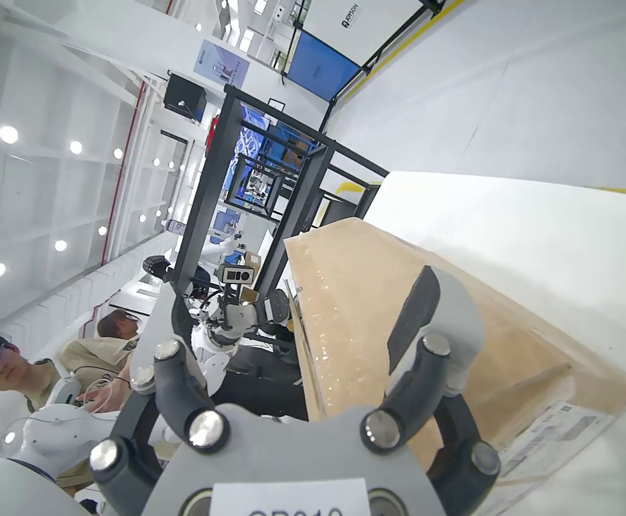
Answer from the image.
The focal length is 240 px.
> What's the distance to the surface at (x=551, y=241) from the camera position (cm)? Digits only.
24.8
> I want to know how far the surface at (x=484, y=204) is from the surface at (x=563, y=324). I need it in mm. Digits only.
192
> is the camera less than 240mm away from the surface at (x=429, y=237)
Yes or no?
no
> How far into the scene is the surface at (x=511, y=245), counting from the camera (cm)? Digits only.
29.0
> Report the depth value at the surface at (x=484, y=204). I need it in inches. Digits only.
13.6
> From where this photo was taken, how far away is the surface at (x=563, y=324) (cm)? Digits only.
21.9
